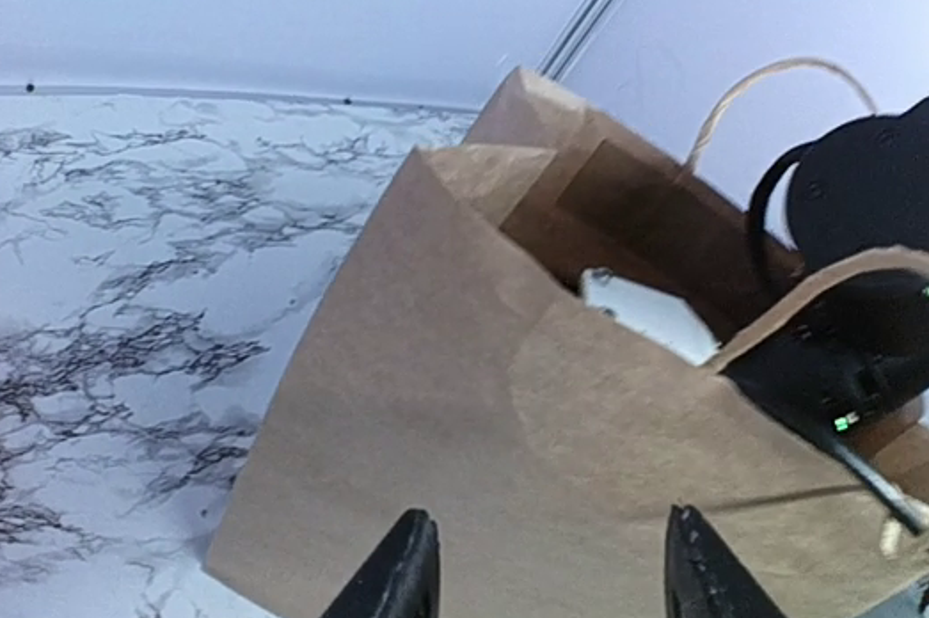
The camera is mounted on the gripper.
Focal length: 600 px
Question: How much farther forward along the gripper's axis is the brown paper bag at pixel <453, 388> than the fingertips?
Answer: 6.0 cm

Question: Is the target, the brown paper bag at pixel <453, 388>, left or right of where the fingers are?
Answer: left

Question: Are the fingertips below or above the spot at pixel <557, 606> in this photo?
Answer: above

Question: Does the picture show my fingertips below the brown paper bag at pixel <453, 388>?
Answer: yes

